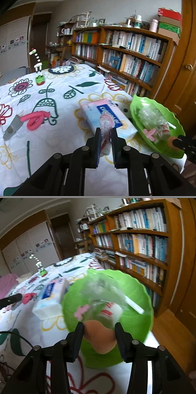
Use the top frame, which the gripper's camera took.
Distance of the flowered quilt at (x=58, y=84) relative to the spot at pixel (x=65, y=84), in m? Roughly 0.033 m
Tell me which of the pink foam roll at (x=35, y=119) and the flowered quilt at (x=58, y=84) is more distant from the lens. The flowered quilt
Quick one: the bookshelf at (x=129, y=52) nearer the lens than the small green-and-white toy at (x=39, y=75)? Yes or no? No
